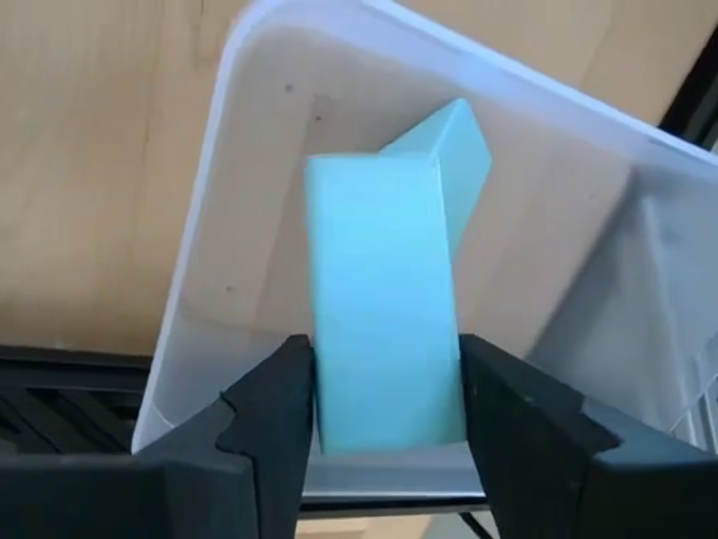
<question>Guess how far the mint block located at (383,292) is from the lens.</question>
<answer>roughly 9.4 centimetres</answer>
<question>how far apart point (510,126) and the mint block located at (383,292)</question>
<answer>roughly 12.1 centimetres</answer>
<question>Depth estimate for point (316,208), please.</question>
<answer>roughly 9.6 centimetres</answer>
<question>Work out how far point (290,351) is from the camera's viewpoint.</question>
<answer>roughly 9.4 centimetres</answer>
